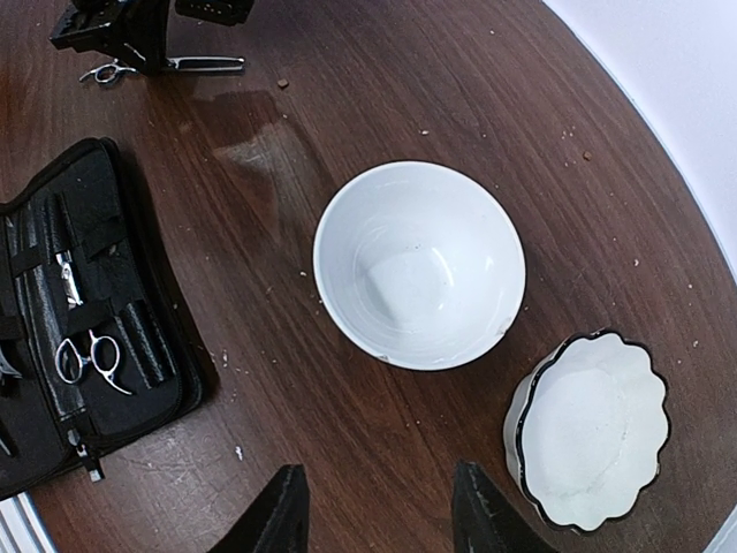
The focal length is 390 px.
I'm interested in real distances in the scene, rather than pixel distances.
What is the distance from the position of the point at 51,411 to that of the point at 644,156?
587 mm

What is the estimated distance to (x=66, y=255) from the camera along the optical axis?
0.724 feet

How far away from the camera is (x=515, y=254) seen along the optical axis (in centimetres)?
21.2

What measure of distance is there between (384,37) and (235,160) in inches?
7.49

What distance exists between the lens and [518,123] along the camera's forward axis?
32.2 centimetres

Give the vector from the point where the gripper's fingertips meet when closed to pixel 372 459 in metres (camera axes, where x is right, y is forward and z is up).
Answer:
(-0.003, 0.138, -0.063)

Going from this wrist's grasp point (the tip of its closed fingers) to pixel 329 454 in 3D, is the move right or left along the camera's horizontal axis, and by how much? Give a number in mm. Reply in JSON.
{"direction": "left", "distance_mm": 30}

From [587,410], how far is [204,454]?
0.270 m

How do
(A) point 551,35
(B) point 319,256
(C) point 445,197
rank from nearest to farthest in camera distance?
(B) point 319,256 < (C) point 445,197 < (A) point 551,35

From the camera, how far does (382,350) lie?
19.5cm

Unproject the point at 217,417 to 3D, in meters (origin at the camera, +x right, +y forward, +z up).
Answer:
(-0.100, 0.223, -0.091)

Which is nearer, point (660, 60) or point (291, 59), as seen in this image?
point (291, 59)

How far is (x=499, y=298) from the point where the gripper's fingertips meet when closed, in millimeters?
147

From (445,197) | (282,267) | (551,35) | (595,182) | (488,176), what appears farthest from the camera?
(551,35)

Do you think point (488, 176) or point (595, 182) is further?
point (595, 182)

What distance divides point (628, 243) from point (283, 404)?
12.60 inches

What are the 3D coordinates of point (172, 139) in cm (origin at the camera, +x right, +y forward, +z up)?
(-16.0, 26.8, 10.6)

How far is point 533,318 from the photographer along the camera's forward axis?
10.73 inches

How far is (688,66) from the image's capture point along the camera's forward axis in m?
0.301

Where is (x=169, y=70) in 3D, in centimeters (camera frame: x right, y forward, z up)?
(-18.2, 28.2, 18.1)

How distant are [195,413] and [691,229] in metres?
0.498

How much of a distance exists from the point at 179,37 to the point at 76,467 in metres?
0.377

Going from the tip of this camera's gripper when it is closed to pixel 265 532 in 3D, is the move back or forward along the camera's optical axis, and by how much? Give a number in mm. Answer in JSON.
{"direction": "back", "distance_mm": 30}

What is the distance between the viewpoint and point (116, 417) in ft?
0.671

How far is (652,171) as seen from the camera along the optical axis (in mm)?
342

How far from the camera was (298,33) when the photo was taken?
0.315 metres

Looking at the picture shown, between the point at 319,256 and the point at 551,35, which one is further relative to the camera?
the point at 551,35
